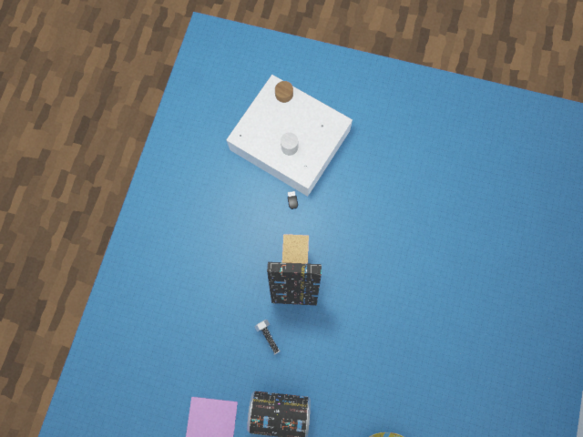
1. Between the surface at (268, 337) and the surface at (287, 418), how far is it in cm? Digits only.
15.5
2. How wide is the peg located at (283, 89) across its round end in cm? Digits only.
3.9
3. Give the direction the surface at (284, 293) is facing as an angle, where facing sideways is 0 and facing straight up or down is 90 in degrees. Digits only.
13
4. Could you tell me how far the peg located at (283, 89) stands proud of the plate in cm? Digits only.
2.2
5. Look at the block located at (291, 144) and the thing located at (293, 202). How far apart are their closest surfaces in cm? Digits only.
0.7
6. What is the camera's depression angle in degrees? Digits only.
77
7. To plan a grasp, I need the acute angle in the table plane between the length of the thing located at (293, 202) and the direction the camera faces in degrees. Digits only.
6
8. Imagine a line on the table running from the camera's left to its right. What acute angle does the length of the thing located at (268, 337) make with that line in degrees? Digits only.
60
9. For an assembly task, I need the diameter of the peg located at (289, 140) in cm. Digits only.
3.5
